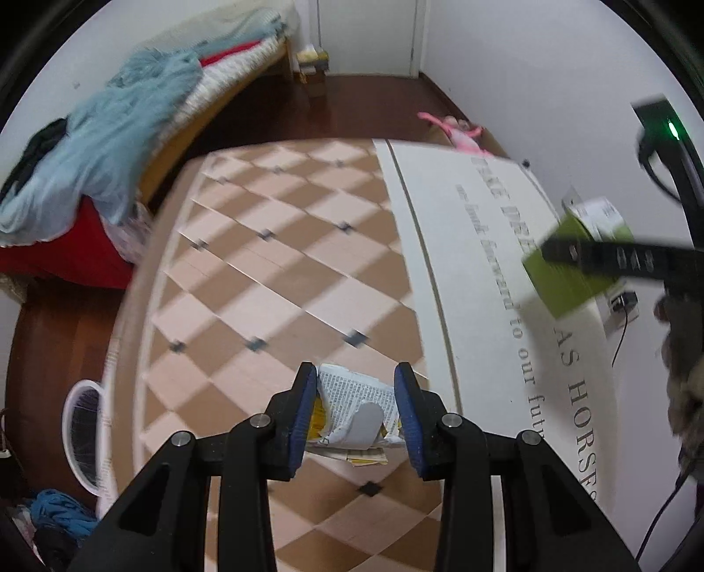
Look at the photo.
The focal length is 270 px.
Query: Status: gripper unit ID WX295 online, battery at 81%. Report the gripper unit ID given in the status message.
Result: The gripper unit ID is WX295.
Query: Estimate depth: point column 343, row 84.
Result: Around 163.1 centimeters.
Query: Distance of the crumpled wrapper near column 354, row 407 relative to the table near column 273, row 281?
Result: Around 17.0 centimeters.
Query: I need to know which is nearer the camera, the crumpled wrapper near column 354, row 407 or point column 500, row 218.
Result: The crumpled wrapper near column 354, row 407.
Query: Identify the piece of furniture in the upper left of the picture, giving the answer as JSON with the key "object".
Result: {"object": "bed"}
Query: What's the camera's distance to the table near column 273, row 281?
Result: Around 24.9 centimeters.
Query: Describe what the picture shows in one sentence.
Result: A gripper with two blue-tipped fingers is holding a crumpled piece of printed paper over a table with a checked pattern, in a room with a bed.
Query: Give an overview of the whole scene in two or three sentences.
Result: The view looks down on a table covered in a brown and pale pink diamond pattern, with a white strip of printed lettering along its right side. A black gripper with blue fingertips has crumpled printed paper between its fingers, while another gripper at the right holds a green box. Behind the table are a bed with a blue blanket, a dark reddish-brown floor and a white door.
